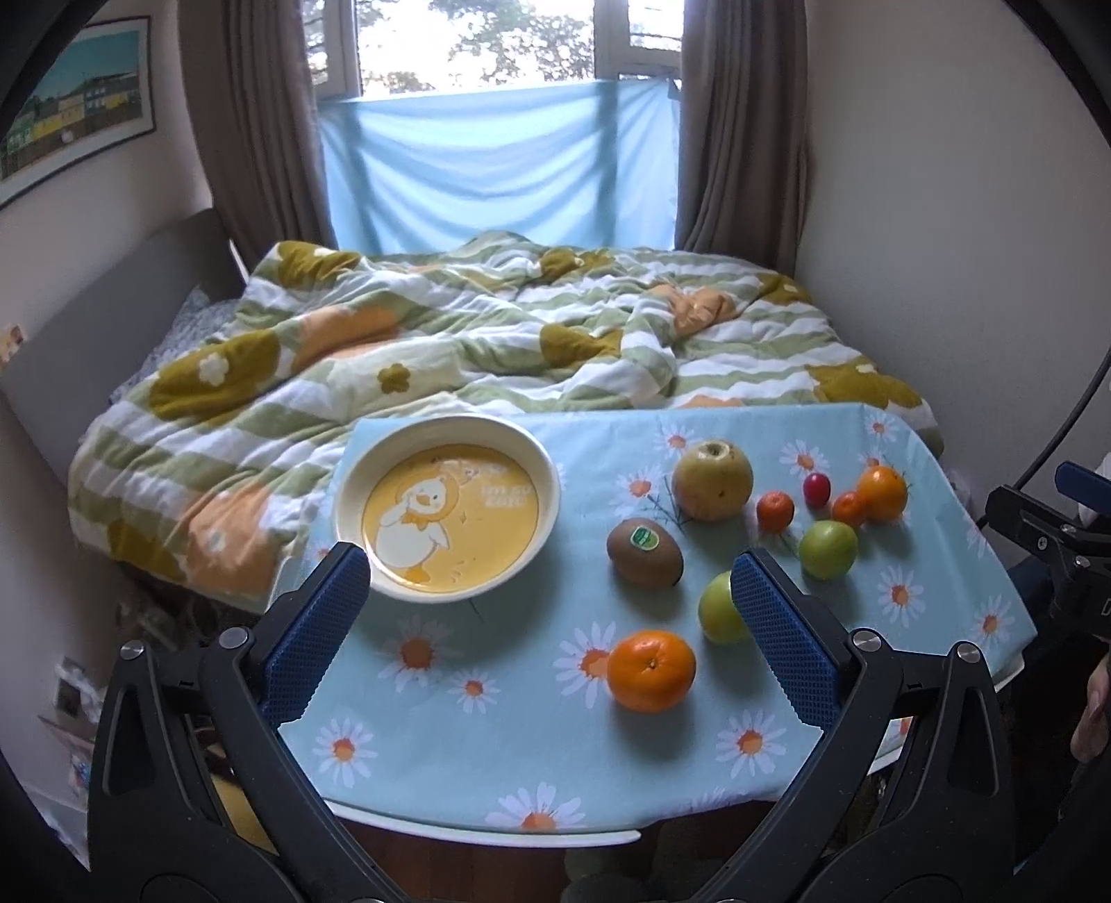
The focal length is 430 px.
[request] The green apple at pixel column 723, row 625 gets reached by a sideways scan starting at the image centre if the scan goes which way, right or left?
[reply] Right.
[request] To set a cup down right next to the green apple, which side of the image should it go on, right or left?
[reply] Right.
